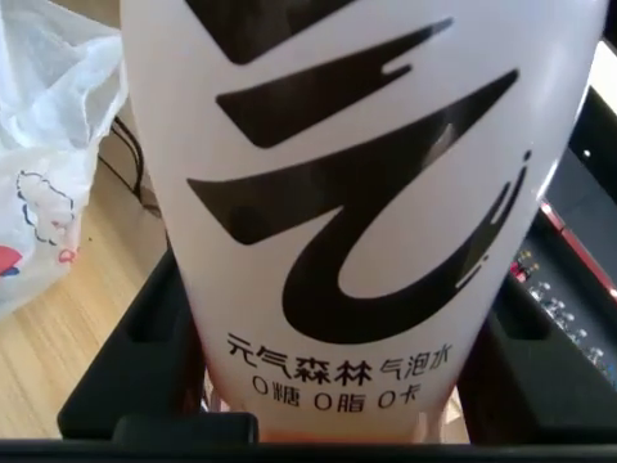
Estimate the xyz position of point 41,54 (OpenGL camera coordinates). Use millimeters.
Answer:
(-210, 139, -318)

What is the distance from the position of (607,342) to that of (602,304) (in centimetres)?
15.8

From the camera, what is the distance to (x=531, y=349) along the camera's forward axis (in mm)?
77

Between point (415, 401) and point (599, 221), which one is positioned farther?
point (599, 221)

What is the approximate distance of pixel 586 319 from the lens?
1.78m

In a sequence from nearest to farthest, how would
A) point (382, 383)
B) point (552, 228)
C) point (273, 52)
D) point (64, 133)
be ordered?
point (273, 52), point (382, 383), point (64, 133), point (552, 228)

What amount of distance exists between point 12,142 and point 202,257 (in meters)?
0.31

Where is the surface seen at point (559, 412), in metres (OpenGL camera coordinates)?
(0.039, -0.028, -0.066)

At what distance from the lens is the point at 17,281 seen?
0.21 meters

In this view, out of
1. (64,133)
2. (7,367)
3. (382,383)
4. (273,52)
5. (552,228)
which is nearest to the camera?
(273,52)

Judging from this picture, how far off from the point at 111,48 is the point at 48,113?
0.257 ft

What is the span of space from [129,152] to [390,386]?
470 mm

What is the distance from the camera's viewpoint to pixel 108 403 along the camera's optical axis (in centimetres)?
6.5

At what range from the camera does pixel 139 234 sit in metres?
0.40

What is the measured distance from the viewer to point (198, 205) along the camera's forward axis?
0.06 meters

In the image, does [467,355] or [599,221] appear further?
[599,221]

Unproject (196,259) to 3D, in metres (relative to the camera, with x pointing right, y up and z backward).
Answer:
(-0.018, -0.005, -0.067)

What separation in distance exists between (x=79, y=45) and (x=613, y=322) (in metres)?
2.14

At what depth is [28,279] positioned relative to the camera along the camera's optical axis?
0.719 feet

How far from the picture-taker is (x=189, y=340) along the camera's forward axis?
0.08 metres

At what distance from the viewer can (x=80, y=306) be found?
278 mm

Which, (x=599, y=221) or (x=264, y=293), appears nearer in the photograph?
(x=264, y=293)
